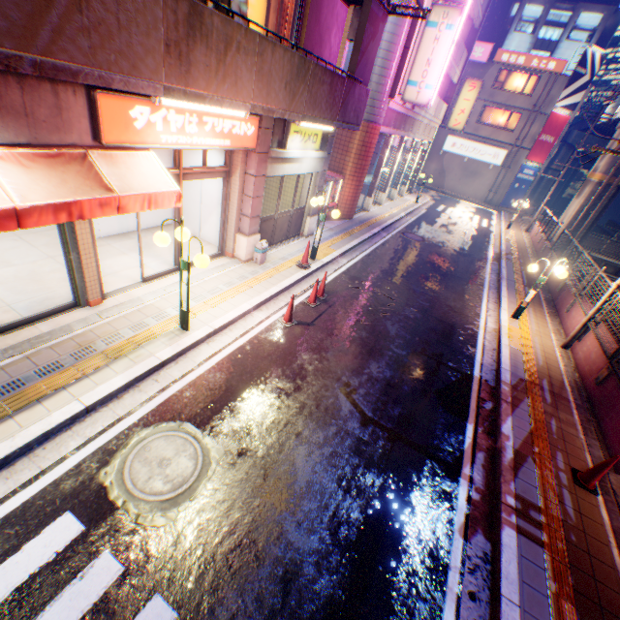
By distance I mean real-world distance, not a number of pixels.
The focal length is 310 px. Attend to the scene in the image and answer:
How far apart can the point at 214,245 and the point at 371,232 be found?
8.51 meters

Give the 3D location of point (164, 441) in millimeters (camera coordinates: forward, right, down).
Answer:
(4859, -2285, 2058)

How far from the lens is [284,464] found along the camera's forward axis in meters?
4.98

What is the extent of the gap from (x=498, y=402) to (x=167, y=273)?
29.1 feet

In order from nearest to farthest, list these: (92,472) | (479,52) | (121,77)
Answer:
(121,77) → (92,472) → (479,52)

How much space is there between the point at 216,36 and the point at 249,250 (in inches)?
218

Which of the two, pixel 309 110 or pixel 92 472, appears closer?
pixel 92 472

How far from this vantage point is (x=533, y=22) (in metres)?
46.0

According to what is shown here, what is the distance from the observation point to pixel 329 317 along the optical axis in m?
8.83

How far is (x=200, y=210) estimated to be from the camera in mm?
10234

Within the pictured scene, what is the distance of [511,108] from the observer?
30.1 m

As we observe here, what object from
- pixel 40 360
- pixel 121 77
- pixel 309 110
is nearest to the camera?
pixel 121 77

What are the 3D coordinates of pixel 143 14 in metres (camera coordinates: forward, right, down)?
(3.88, -2.08, -3.71)

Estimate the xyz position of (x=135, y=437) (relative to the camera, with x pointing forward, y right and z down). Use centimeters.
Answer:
(480, -271, 197)

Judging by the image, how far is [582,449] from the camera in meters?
6.45

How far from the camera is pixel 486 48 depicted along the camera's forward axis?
2917 cm

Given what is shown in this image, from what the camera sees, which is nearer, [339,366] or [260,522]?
[260,522]

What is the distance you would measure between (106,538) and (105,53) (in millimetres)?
5830

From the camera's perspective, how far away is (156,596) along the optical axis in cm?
343

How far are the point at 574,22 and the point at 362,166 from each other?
186ft

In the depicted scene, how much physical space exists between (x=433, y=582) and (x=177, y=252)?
842 centimetres

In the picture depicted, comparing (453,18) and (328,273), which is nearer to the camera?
(328,273)

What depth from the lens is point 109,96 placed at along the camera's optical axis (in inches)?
191
